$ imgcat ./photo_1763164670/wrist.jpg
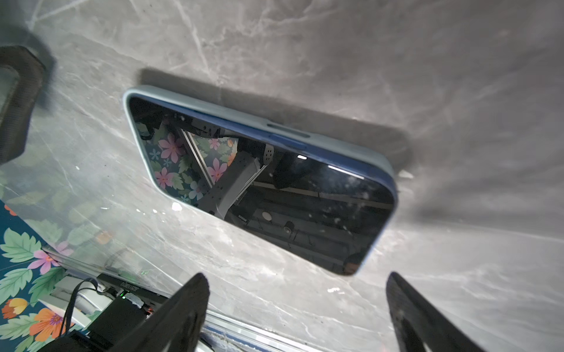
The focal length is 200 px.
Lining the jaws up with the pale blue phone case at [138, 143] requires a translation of 9 cm to the left and 5 cm up.
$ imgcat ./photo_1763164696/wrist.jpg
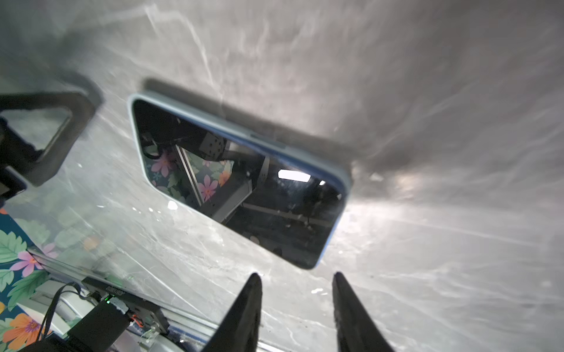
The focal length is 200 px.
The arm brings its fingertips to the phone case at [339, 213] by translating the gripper 3 cm to the right, 1 cm up and 4 cm forward.
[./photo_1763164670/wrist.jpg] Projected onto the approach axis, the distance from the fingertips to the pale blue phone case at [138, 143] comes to 5 cm.
